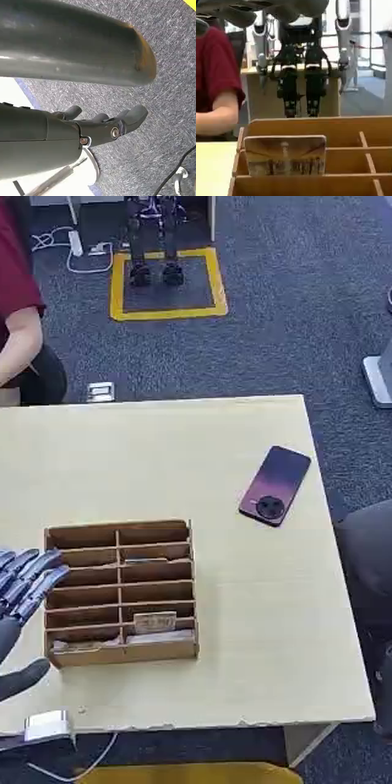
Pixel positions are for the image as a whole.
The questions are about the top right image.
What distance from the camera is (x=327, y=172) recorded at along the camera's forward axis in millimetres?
191

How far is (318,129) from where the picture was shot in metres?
0.210

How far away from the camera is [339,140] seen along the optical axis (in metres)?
0.210

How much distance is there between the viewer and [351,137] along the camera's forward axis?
0.689 feet
